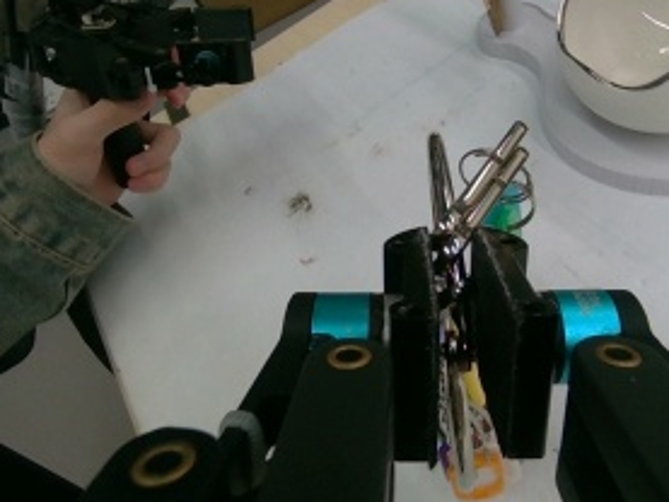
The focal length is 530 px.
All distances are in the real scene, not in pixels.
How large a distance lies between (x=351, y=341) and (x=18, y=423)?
1.525 m

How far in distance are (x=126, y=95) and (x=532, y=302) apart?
10.62 inches

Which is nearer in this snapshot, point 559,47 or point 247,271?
point 559,47

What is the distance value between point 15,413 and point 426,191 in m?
1.364

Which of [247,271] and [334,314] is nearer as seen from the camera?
[334,314]

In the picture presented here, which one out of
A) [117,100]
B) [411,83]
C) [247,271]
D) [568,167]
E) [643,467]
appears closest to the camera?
[643,467]

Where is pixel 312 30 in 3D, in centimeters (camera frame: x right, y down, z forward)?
(-2.2, -24.3, 58.2)

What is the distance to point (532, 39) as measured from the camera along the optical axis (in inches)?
15.85

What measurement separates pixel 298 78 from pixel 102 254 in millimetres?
240

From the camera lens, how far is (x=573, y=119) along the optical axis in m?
0.342

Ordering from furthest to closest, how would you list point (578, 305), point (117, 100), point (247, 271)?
point (247, 271), point (117, 100), point (578, 305)

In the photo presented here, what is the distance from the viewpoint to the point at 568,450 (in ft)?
0.237

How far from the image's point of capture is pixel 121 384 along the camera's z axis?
36.9 centimetres

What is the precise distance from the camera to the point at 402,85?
447mm

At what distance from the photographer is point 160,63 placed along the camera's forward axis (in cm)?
29.3

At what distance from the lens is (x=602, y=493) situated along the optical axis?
6.2cm

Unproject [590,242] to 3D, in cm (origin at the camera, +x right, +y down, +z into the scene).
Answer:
(15.6, -0.5, 30.3)

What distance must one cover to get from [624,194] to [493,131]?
0.107 meters

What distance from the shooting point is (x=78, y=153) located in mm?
337

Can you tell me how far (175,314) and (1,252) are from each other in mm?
109

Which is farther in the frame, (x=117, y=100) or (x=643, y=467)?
(x=117, y=100)

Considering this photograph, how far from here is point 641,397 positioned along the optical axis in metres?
0.057

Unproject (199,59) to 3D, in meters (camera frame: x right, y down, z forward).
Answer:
(-0.072, -0.104, 0.294)
